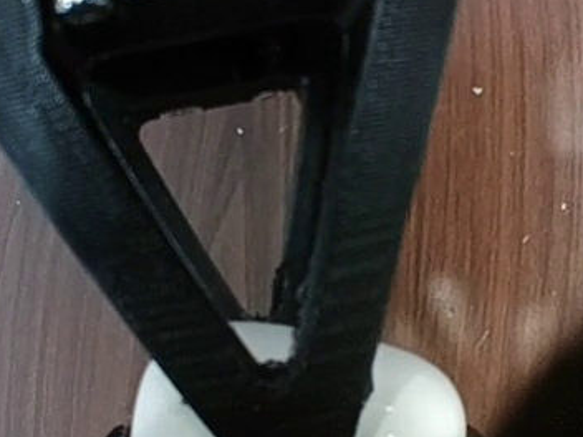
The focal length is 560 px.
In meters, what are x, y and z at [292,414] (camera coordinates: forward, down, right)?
(0.070, 0.026, 0.000)

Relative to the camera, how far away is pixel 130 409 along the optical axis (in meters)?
0.284

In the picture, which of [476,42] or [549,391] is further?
[476,42]

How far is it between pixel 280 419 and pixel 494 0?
0.217 m

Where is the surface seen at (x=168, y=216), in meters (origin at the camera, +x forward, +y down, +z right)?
(0.064, 0.000, -0.014)

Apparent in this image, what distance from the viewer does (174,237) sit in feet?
0.207

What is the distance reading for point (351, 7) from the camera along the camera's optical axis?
0.195ft

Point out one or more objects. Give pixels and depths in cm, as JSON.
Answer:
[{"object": "white charging case", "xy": [404, 409], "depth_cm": 7.8}]

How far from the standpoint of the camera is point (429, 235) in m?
0.223

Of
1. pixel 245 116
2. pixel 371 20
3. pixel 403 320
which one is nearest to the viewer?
pixel 371 20

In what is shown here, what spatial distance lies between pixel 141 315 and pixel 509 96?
0.196m

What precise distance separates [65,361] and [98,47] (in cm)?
30.1

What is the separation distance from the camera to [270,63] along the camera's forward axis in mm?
92

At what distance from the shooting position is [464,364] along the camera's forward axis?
208 millimetres

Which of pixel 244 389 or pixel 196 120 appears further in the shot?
pixel 196 120

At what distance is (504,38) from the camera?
22.0 centimetres

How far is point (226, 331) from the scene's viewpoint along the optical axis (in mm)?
66

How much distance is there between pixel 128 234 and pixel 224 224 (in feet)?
0.702
